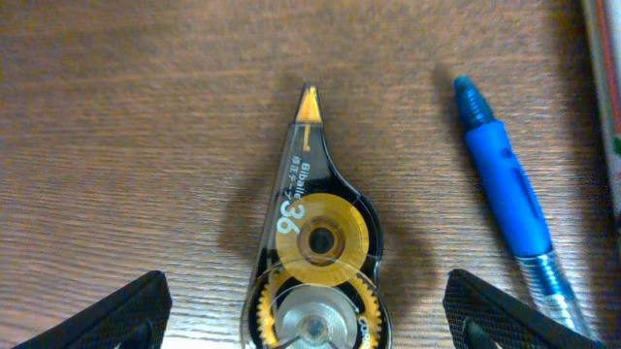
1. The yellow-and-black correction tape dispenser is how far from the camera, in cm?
Around 9.8cm.
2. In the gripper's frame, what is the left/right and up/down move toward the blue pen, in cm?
5.9cm to the right, then 2.7cm up.
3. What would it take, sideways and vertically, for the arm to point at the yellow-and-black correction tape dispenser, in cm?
0.2cm to the right, then 0.8cm down.
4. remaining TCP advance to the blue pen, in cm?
Around 0.9cm.
